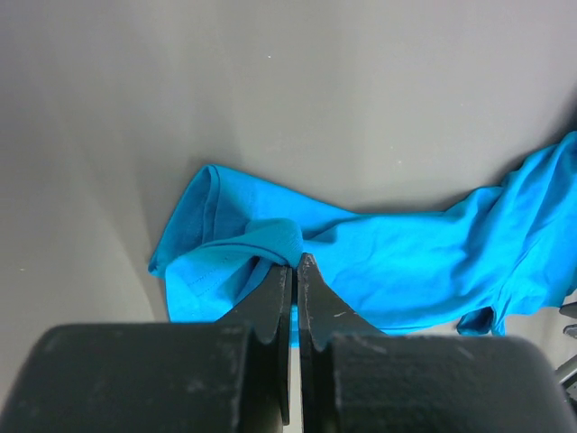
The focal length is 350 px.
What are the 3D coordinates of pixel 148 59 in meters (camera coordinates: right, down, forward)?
(-0.074, -0.080, 0.179)

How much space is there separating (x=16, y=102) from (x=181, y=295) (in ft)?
0.397

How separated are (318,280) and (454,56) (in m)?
0.246

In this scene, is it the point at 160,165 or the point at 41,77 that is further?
the point at 160,165

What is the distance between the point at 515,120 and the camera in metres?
0.331

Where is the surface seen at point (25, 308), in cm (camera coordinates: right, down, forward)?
(-14.6, 5.0, 18.9)

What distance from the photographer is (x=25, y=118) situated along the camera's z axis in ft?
0.537

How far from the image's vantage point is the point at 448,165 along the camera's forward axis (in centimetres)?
30.8

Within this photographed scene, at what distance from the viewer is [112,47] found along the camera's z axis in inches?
6.71

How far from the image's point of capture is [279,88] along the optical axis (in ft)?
0.706

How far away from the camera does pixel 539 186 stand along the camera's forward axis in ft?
1.159

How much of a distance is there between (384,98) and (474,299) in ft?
0.678

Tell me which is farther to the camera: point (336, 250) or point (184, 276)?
point (336, 250)

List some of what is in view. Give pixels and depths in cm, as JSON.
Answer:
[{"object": "pinched cloth", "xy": [271, 242], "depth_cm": 15.2}]

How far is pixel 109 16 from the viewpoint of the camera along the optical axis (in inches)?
6.54

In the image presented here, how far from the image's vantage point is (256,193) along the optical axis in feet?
0.713

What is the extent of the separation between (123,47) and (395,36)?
174 millimetres

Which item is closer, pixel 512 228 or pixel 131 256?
pixel 131 256
